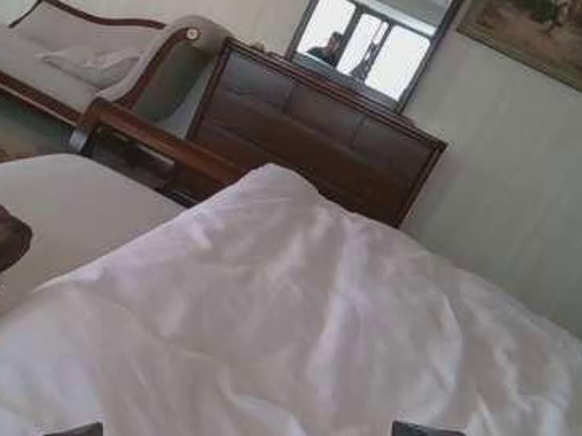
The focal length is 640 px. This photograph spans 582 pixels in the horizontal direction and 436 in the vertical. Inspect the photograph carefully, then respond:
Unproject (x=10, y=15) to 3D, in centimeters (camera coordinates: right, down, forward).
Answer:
(-159.3, -115.2, 357.2)

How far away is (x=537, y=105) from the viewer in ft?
11.248

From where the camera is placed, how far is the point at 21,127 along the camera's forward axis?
3.074 metres

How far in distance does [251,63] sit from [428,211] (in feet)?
4.128

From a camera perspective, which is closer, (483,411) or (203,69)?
(483,411)

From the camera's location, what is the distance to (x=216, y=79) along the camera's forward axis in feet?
10.117

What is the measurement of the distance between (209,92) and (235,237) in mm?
2290

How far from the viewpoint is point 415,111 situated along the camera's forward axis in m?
3.486

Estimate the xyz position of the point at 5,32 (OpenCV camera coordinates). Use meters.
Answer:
(-1.416, -0.920, 3.113)

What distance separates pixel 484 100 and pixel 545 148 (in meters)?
0.398

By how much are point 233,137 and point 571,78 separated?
1694 mm

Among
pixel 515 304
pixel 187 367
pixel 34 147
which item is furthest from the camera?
pixel 34 147

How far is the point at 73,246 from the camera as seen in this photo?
1.085 m

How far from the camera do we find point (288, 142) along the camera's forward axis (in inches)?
122.20

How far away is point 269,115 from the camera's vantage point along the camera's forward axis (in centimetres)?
309.0

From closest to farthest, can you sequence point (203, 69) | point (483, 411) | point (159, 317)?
point (159, 317), point (483, 411), point (203, 69)

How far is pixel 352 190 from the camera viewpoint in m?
3.114

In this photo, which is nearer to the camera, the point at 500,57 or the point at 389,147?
the point at 389,147

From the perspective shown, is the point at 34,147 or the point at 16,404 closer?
the point at 16,404

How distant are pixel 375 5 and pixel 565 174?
4.252 feet

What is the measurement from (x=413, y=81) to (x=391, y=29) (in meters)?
0.281

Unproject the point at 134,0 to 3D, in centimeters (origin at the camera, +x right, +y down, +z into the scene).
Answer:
(-85.8, -117.6, 351.4)

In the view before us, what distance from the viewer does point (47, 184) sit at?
133.1 cm
